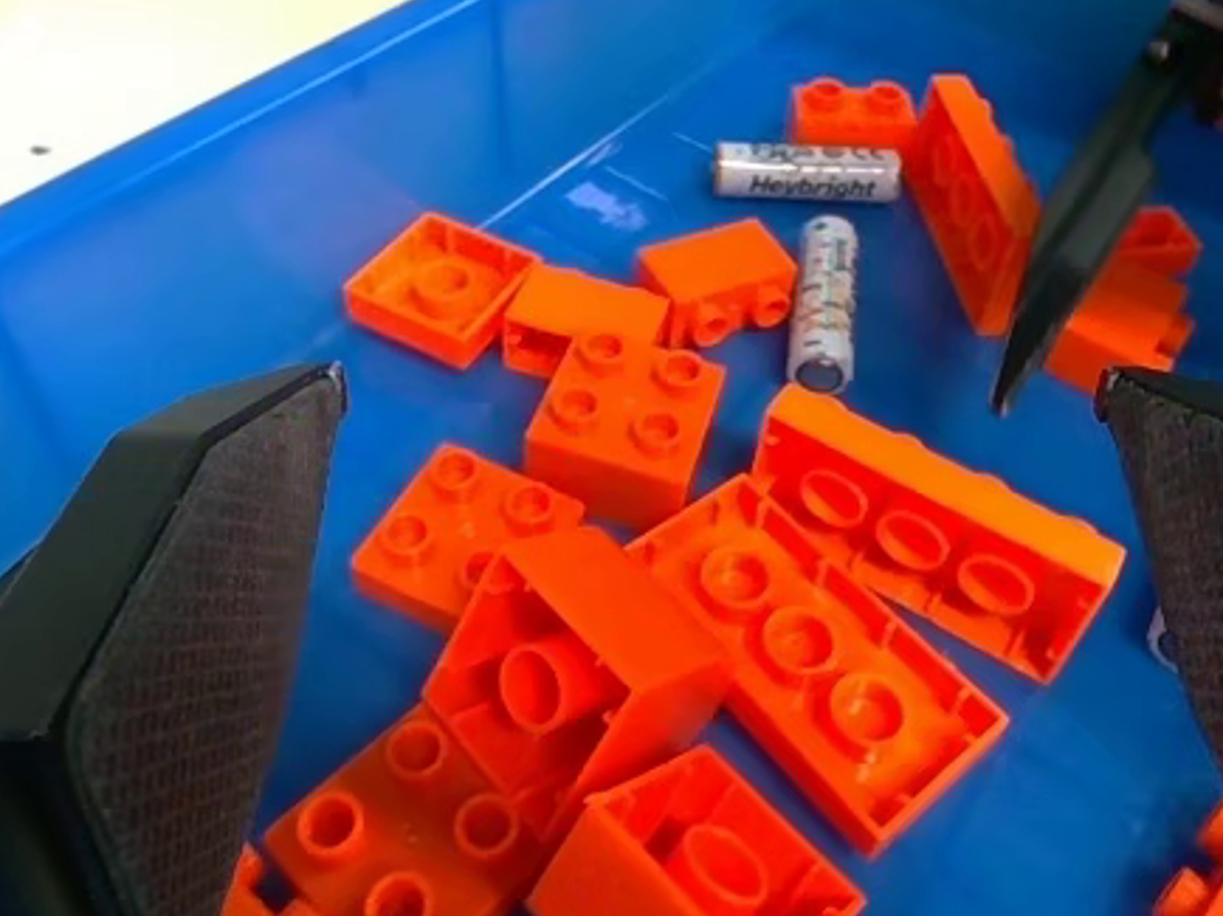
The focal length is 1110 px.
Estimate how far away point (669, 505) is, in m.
0.197
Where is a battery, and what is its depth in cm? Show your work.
Location: (750, 170)
Endpoints: (714, 168), (899, 177)
Size in the image = √((899 − 714)² + (177 − 168)²) = 185 px
True size ≈ 4.5 cm
Depth = focal length × true size / size in the image = 1110 × 4.5 / 185 = 27.0 cm
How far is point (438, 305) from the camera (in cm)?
22.8
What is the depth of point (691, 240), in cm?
24.5
